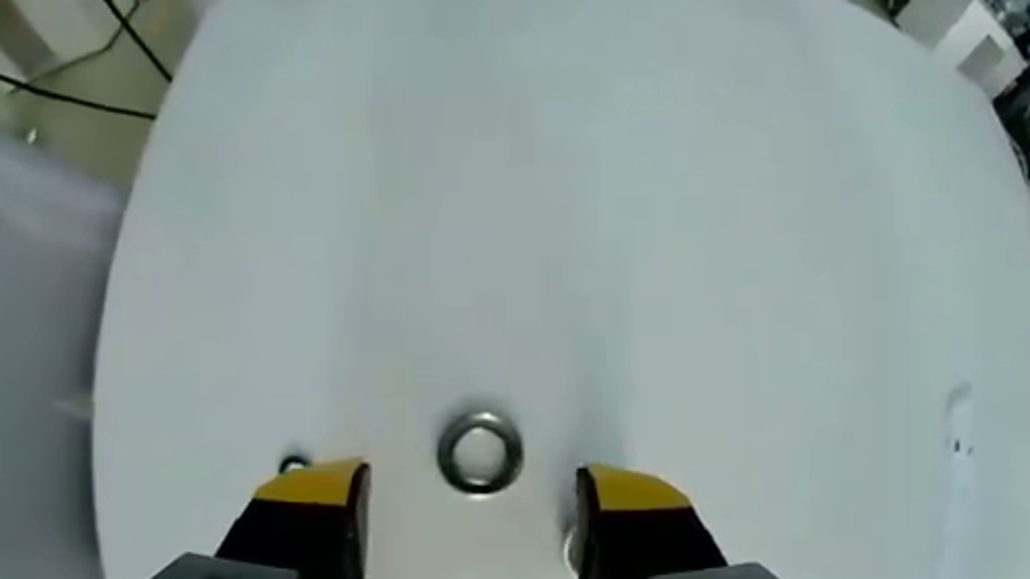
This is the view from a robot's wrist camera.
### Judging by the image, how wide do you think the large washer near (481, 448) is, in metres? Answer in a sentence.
The estimated width of the large washer near (481, 448) is 0.034 m.

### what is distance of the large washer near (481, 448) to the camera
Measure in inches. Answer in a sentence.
In camera coordinates, the large washer near (481, 448) has a depth of 6.8 in.

